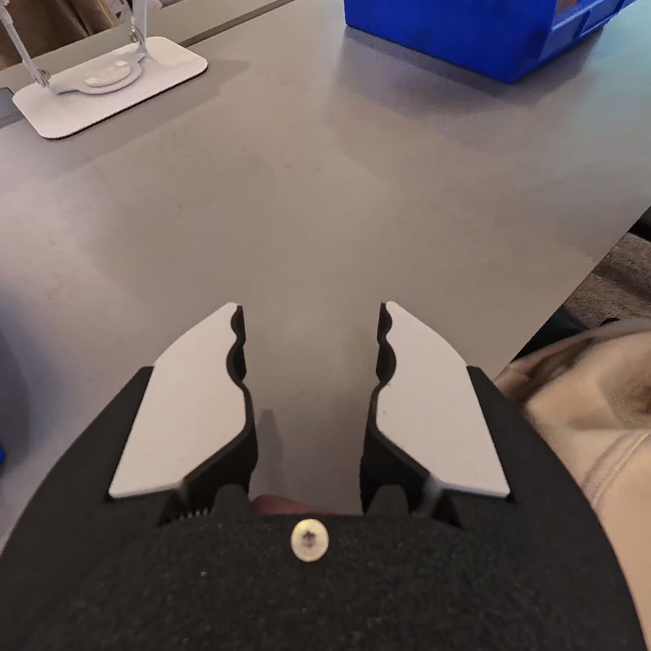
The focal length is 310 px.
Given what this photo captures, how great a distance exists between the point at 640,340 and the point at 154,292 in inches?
15.20

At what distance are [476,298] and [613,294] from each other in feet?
3.879

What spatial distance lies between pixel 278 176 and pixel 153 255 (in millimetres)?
133

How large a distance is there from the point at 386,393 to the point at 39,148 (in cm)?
47.8

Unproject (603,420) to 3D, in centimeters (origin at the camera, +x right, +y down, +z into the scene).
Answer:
(18.9, 6.5, 21.6)

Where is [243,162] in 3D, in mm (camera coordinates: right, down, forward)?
(-82, -161, 300)

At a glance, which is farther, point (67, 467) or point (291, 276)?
point (291, 276)

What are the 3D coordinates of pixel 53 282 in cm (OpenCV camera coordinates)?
(-22.0, -3.5, 23.8)

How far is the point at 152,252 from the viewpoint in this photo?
24.9 cm

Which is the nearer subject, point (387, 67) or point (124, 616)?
point (124, 616)

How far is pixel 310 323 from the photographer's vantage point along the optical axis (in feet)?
0.686

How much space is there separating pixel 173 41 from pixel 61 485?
24.82 inches

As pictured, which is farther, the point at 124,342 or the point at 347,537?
the point at 124,342

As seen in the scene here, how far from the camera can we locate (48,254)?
254mm

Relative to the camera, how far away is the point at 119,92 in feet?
1.235

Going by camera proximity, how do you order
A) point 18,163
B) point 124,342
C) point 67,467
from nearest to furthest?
point 67,467 < point 124,342 < point 18,163

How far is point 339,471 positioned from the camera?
164mm

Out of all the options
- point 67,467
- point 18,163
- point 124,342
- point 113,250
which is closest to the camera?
point 67,467

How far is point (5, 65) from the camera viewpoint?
1031mm

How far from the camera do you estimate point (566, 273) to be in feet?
0.711

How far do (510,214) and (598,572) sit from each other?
25.4cm

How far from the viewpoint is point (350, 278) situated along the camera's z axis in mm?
225

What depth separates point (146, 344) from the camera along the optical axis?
207mm
